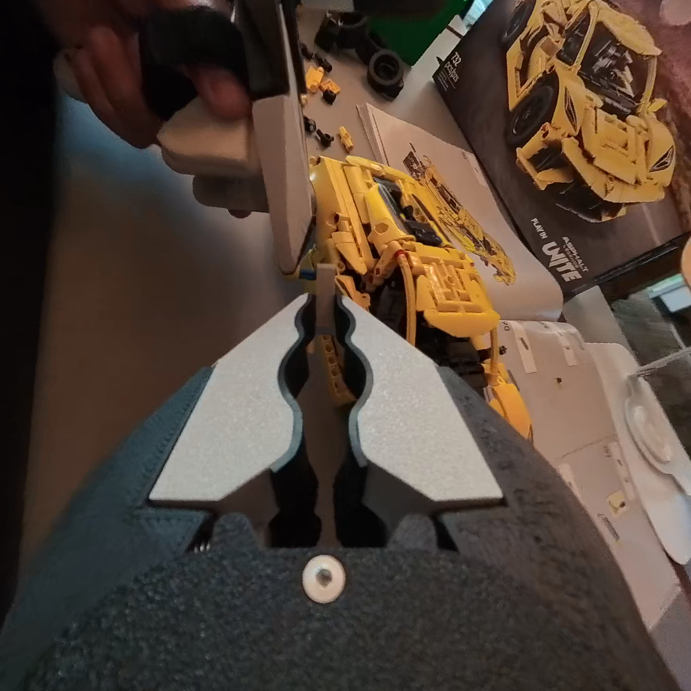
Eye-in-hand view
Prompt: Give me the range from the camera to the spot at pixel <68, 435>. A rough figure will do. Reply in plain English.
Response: The depth is 6 in.

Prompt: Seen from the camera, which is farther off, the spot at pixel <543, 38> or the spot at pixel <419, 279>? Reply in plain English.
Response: The spot at pixel <543, 38>.

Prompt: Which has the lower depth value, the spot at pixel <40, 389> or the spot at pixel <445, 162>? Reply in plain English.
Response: The spot at pixel <40, 389> is closer.

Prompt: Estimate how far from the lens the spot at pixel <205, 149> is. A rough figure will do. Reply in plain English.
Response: It's roughly 5 in from the lens.

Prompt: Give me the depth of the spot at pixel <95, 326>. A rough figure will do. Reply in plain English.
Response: Depth: 6 in.

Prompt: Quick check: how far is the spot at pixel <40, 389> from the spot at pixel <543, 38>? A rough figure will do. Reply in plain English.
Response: Best guess: 24 in.

